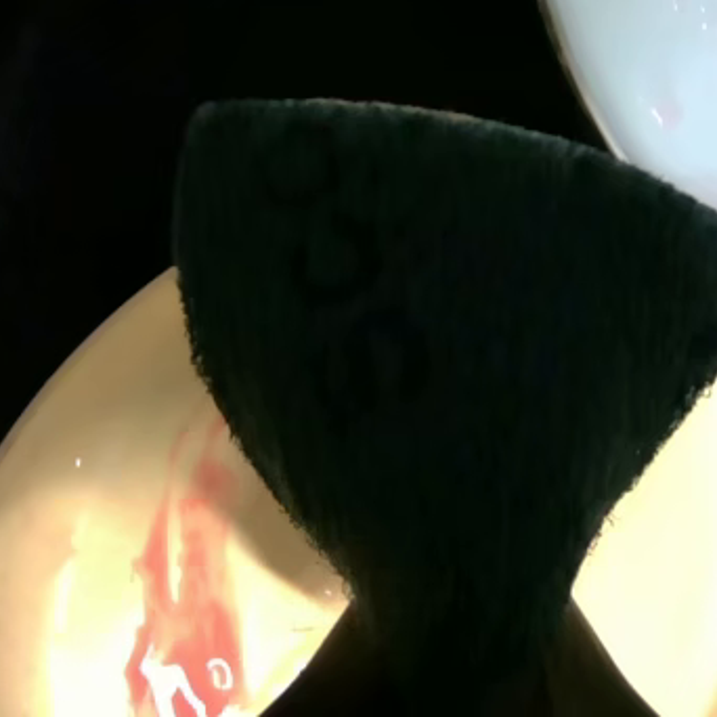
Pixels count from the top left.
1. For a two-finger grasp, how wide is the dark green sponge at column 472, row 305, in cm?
Around 5.2 cm.
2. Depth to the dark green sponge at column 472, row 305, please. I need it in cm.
Around 5.8 cm.
